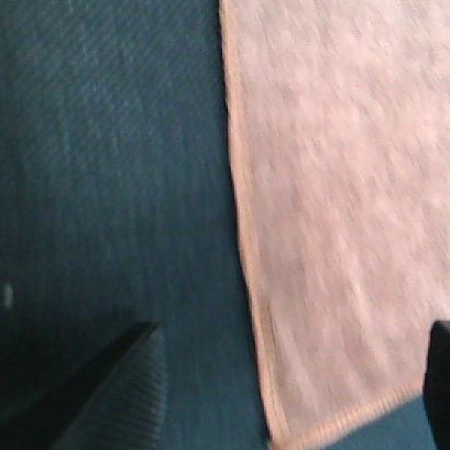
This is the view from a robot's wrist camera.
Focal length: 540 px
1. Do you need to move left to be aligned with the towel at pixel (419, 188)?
No
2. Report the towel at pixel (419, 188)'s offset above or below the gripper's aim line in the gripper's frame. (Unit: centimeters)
Up 0.7 cm
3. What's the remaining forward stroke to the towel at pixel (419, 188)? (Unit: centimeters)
Roughly 10.2 cm
